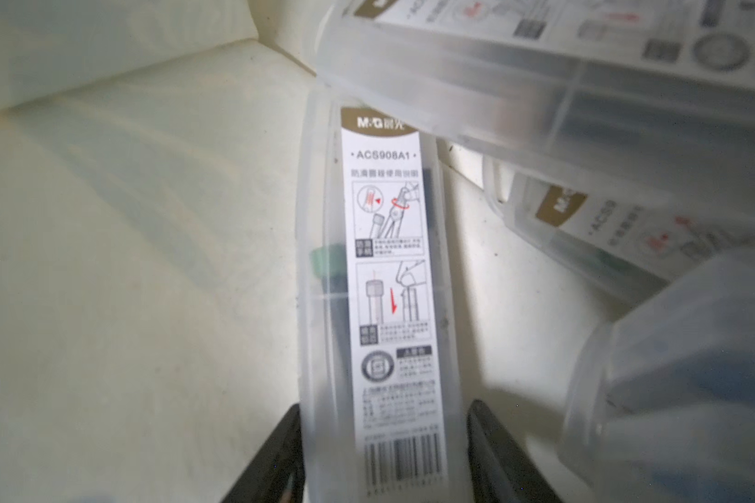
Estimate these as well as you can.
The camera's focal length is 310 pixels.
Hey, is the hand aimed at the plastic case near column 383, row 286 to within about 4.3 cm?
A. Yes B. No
A.

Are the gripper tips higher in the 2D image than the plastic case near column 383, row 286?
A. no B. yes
A.

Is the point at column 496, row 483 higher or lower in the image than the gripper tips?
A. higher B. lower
B.

